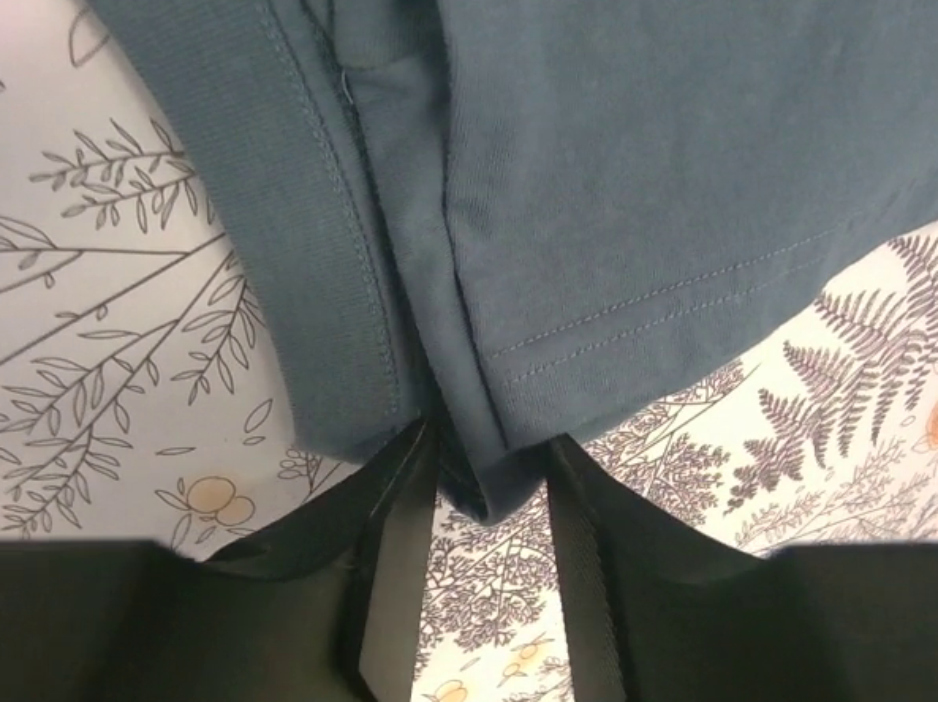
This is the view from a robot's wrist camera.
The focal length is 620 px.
Along the approach direction, how far is the floral-print cloth at column 861, row 426 past the fingertips, in inches? Write numbers in words. Two inches.
The floral-print cloth at column 861, row 426 left of the gripper? No.
